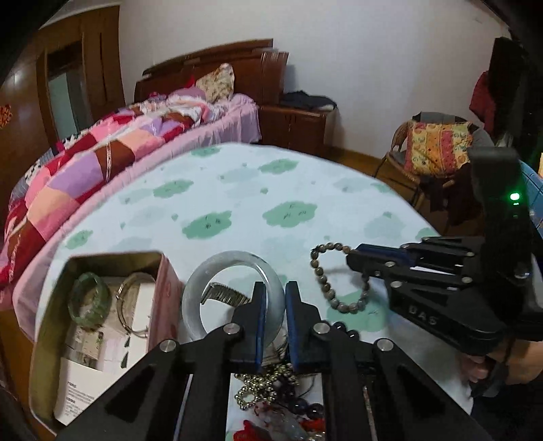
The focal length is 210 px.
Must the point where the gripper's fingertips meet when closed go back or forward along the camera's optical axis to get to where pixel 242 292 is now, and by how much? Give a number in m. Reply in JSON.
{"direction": "forward", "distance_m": 0.063}

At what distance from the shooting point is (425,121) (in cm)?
82.2

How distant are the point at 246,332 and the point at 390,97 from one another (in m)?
1.87

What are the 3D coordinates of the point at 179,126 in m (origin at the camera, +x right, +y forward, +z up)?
(-0.533, 0.980, 0.605)

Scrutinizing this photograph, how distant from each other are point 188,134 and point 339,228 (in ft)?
3.53

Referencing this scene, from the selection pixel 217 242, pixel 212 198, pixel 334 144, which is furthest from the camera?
pixel 334 144

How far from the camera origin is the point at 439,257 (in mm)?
129

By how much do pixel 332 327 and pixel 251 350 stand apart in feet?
0.11

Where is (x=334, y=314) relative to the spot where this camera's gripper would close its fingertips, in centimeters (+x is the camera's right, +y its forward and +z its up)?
(5.5, 4.3, -3.8)

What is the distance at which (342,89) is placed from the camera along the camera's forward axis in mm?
1348

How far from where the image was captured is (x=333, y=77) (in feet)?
4.28

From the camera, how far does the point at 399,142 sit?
94.3 cm

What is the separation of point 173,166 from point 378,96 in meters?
1.69

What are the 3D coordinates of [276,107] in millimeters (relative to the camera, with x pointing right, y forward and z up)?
(19, 1385, 965)

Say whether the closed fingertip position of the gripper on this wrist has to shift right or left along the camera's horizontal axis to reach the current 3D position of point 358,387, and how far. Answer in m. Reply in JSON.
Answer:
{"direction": "right", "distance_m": 0.026}

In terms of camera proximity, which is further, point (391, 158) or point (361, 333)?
point (391, 158)

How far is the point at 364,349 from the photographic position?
0.07 m

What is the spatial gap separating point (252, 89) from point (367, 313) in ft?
5.81

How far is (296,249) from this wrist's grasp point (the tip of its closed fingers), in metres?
0.10

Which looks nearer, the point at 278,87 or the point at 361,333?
the point at 361,333

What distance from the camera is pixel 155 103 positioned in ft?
4.01

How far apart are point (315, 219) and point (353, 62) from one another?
5.606ft

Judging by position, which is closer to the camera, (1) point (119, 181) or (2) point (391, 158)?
(1) point (119, 181)

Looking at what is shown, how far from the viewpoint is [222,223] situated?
0.26 meters

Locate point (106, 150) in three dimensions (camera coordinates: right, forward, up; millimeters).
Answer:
(-742, 650, 370)

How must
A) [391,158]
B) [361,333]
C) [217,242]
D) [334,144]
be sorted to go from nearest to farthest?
[361,333] → [217,242] → [391,158] → [334,144]

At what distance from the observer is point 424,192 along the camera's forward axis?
2.331 feet
